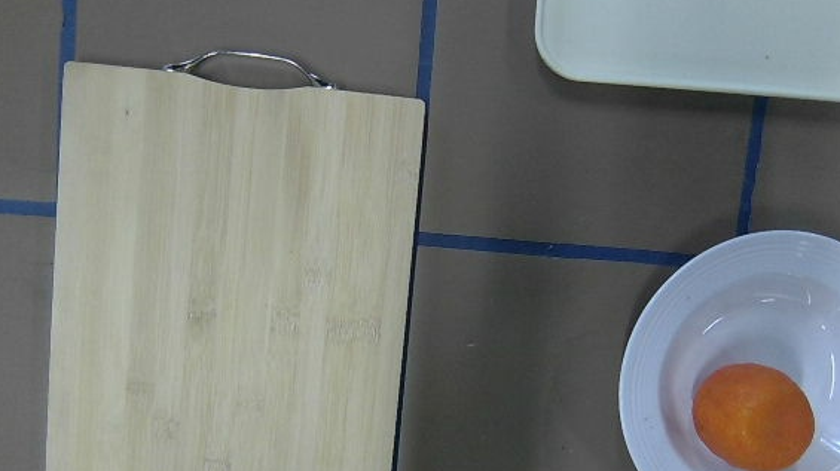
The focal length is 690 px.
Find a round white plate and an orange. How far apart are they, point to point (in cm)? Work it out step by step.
Round white plate: at (794, 302), depth ≈ 49.5 cm
Orange: at (754, 421), depth ≈ 44.8 cm
Gap across the image ≈ 9.3 cm
Depth gap = 49.5 − 44.8 = 4.7 cm
Total distance = √(gap across the image² + depth gap²) = √(9.3² + 4.7²) = 10.4 cm
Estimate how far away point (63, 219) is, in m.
0.476
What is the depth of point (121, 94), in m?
0.468
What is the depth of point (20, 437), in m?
0.496
